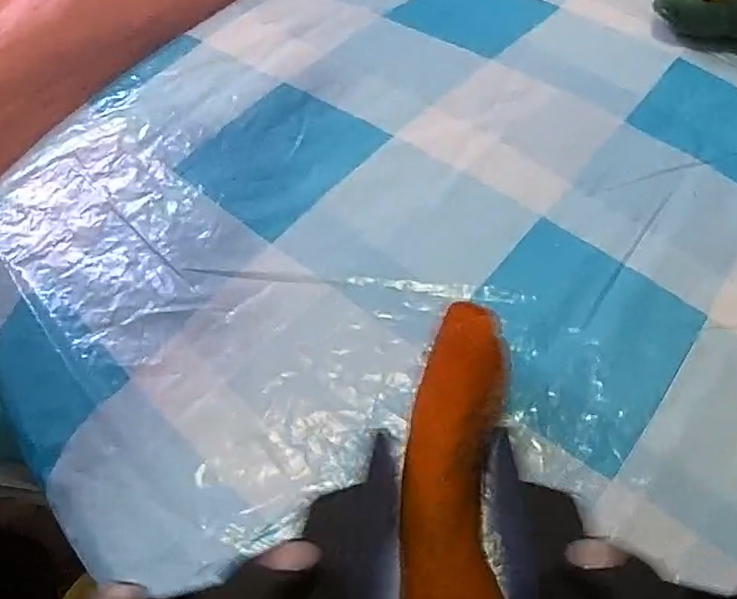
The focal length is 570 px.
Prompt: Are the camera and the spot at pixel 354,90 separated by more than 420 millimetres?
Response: No

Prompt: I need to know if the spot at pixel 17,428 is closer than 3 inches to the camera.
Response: No

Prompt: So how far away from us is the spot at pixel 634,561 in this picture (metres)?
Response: Close to 0.072 metres.

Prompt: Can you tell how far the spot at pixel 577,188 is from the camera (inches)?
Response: About 6.4 inches from the camera.

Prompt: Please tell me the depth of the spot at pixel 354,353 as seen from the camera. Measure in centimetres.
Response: It's roughly 14.4 centimetres from the lens.

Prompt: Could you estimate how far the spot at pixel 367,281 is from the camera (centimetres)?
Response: About 15.5 centimetres from the camera.

